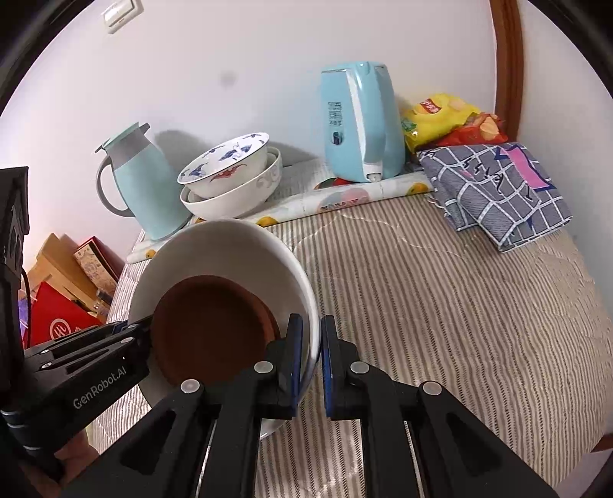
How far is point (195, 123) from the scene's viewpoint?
0.39 m

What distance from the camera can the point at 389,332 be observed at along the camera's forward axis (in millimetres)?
236

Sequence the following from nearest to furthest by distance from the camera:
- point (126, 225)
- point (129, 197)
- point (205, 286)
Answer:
1. point (205, 286)
2. point (129, 197)
3. point (126, 225)

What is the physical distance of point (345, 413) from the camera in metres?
0.06

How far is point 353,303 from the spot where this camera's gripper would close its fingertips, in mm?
144

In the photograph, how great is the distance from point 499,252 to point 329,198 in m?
0.27

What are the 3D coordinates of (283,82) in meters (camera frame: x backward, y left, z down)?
(-0.362, 0.055, -0.347)

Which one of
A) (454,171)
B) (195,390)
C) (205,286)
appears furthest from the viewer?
(454,171)

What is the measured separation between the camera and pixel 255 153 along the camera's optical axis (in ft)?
1.07

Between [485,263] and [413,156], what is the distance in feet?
0.81

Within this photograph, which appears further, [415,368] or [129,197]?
[129,197]

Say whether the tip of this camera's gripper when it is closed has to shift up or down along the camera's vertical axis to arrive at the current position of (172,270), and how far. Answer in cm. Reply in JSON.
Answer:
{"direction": "up", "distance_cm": 3.0}

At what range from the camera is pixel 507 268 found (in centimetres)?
23.6

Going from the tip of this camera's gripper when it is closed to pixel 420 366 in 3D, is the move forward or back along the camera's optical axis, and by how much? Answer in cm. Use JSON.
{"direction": "forward", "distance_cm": 7.5}

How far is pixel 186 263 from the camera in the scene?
0.14 meters

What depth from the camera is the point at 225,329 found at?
121 mm

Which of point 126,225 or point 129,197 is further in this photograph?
point 126,225

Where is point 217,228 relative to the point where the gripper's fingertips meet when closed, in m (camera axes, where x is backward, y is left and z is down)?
(-0.003, 0.057, -0.056)

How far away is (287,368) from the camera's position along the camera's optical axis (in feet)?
0.26

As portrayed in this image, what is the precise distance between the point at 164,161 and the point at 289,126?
0.878 ft

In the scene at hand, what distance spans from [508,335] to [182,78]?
670 millimetres

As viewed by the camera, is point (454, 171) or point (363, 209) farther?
point (363, 209)

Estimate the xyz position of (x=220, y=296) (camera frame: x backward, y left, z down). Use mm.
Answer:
(-120, 50, 19)

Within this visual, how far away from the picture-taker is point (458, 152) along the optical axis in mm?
292

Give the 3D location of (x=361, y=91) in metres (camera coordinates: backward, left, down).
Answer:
(-0.234, -0.063, -0.212)

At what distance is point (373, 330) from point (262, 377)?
19.1cm

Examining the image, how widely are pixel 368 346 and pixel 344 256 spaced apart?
0.12 metres
